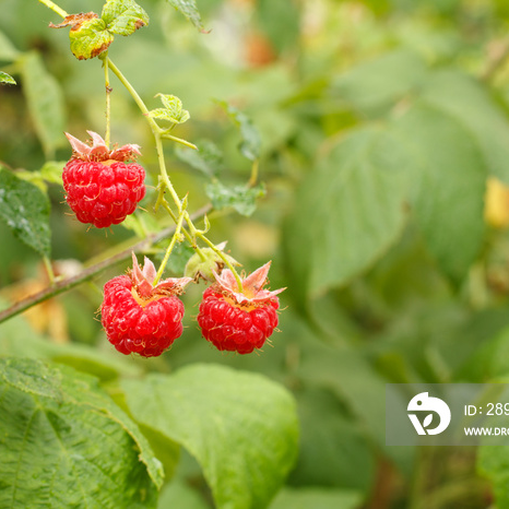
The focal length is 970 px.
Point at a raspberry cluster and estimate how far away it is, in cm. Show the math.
Position in the image: (164, 310)
Edges: (103, 310), (277, 310)
Size in the image = 277 - 103 = 174 px
Physical size ≈ 4.1 cm
Depth = focal length * physical size / size in the image = 970 * 4.1 / 174 = 22.9 cm
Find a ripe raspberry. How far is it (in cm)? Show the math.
Position in the image: (143, 310)
Edges: (135, 352), (151, 262)
Size in the image = sqrt((151 - 135)^2 + (352 - 262)^2) = 91 px
Physical size ≈ 2.1 cm
Depth = focal length * physical size / size in the image = 970 * 2.1 / 91 = 22.4 cm
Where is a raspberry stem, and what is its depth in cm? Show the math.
Position in the image: (169, 187)
Edges: (106, 56), (241, 289)
Size in the image = sqrt((241 - 106)^2 + (289 - 56)^2) = 269 px
Physical size ≈ 6.3 cm
Depth = focal length * physical size / size in the image = 970 * 6.3 / 269 = 22.7 cm
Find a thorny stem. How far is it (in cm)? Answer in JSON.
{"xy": [73, 279], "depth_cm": 24.9}
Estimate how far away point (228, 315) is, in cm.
22.6
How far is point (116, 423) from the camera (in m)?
0.251
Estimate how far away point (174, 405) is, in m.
0.289
